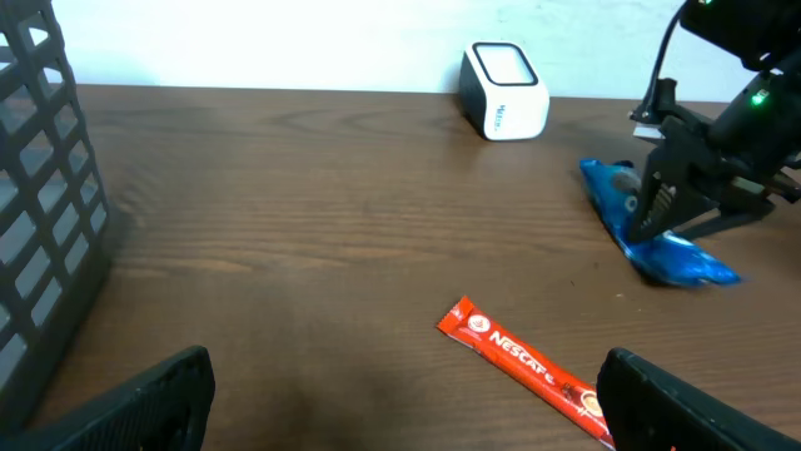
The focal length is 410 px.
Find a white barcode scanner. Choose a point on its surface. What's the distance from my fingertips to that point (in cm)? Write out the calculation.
Where the fingertips would meet: pixel (399, 370), depth: about 9.5 cm
White barcode scanner: pixel (505, 95), depth: about 48.1 cm
Ahead = object depth - fingertip depth = 48.1 - 9.5 = 38.6 cm
Right of the fingertips: about 12.1 cm
Down from the fingertips: about -18.9 cm
Total distance = sqrt(ahead^2 + right^2 + down^2) = sqrt(38.6^2 + 12.1^2 + (-18.9)^2) = 44.6 cm
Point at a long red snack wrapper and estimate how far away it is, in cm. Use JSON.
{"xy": [468, 326], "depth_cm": 28.2}
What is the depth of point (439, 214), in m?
0.390
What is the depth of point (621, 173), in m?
0.404
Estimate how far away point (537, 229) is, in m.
0.386
